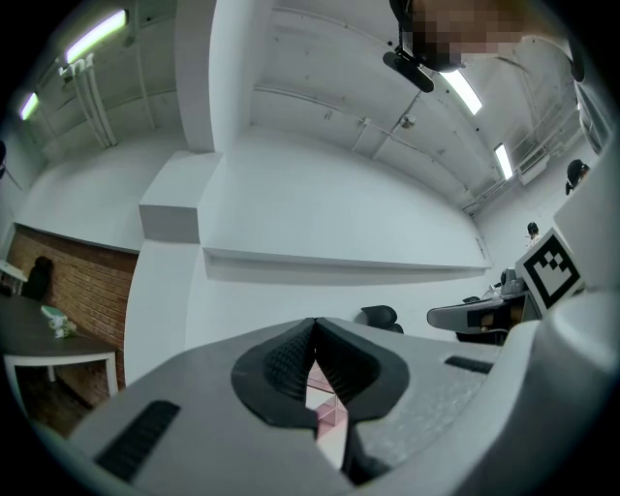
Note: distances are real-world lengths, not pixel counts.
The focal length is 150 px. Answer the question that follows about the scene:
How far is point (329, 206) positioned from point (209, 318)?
1.160 meters

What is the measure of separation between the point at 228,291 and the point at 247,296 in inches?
5.07

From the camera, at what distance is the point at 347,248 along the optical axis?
103.1cm

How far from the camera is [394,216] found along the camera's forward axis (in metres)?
1.406

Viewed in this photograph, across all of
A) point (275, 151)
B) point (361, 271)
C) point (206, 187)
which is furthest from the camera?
point (275, 151)

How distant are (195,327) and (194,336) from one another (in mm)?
48

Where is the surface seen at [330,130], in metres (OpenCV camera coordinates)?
(0.255, -1.486, 1.586)

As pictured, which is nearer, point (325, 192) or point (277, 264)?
point (277, 264)

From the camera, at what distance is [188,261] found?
65.8 cm

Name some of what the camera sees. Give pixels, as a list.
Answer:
- pink organizer (328, 419)

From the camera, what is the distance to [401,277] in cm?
127.1

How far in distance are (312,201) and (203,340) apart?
3.950 ft

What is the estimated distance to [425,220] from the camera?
1.633 meters

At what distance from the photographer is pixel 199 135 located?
27.73 inches

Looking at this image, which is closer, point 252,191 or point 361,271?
point 252,191

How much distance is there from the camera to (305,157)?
1.392 meters

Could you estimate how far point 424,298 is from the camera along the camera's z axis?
4.113ft

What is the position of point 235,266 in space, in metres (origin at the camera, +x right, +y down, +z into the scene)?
(-0.497, 0.141, 0.900)
